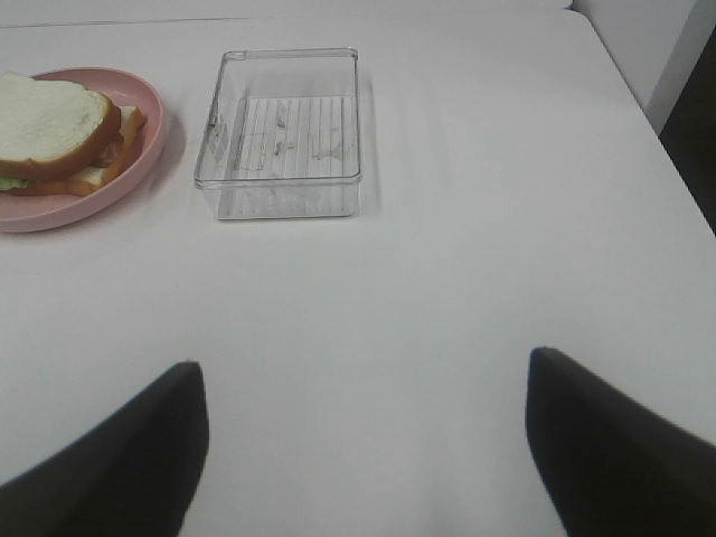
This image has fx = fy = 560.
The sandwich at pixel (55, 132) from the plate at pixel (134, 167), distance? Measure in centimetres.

Roughly 6.9 cm.

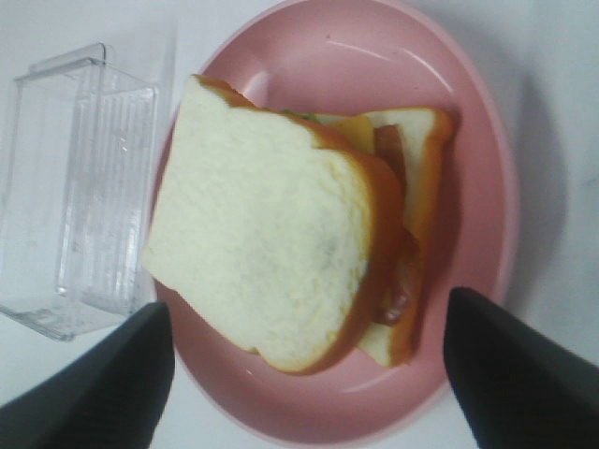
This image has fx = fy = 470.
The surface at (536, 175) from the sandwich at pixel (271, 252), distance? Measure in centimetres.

Roughly 10.8 cm.

